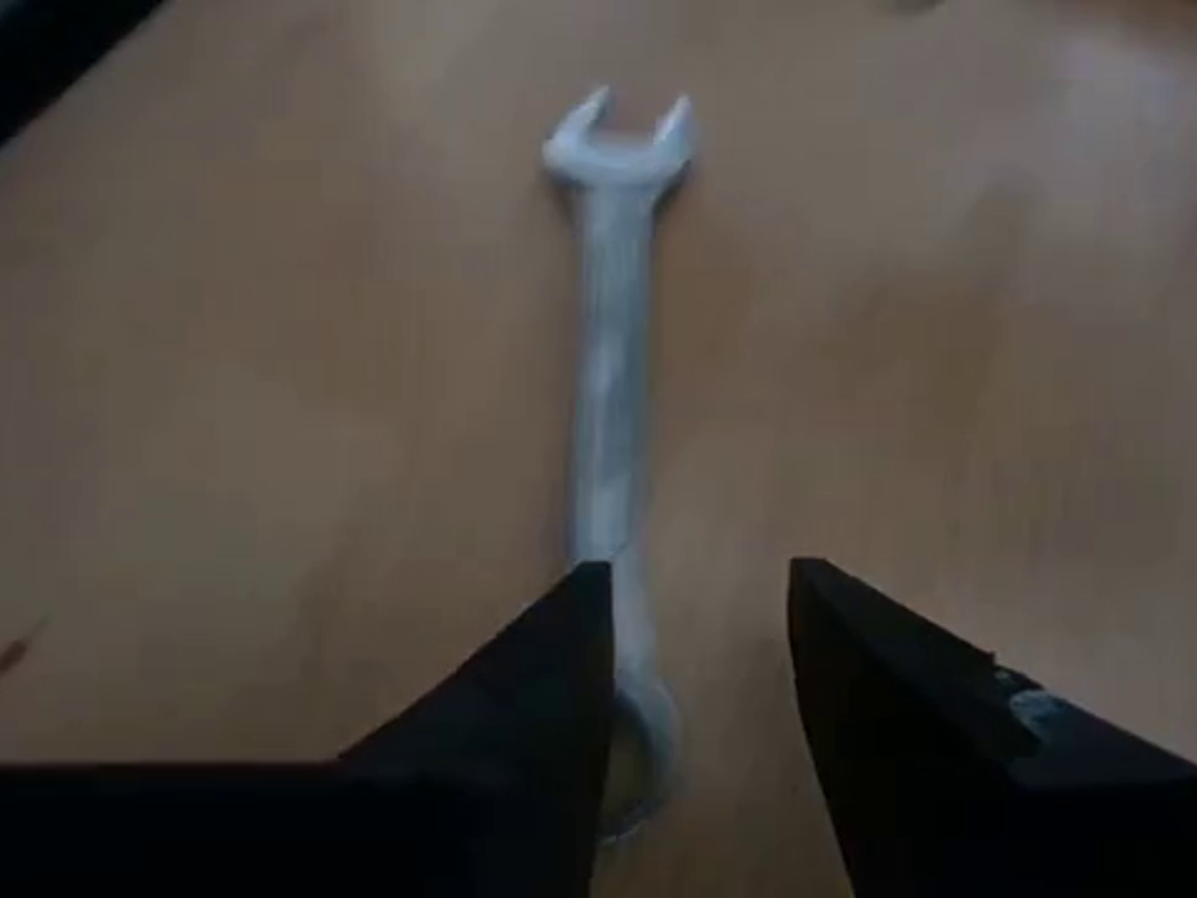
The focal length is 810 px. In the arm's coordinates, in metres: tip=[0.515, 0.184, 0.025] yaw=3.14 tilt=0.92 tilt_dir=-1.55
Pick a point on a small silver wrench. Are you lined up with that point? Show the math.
Small silver wrench: pixel (614, 397)
Where the gripper would land if it went straight down: (693, 624)
Error right in the picture ≈ -0.012 m
Error up in the picture ≈ 0.038 m
Picture right, in the arm's axes = (cos(yaw), sin(yaw)) = (cos(3.14), sin(3.14)) = (-1.000, 0.002)
Picture up, in the arm's axes = (-sin(yaw), cos(yaw)) = (-0.002, -1.000)
Move = error right * picture right + error up * picture up = -0.012 * (-1.000, 0.002) + 0.038 * (-0.002, -1.000) = (0.012, -0.038) m
New position = tip + move = (0.515, 0.184) + (0.012, -0.038) = (0.527, 0.146) m
Distance to move = sqrt(0.012^2 + (-0.038)^2) = 0.040 m
Lined up (within 0.02 m)? 0.040 >= 0.02, so no
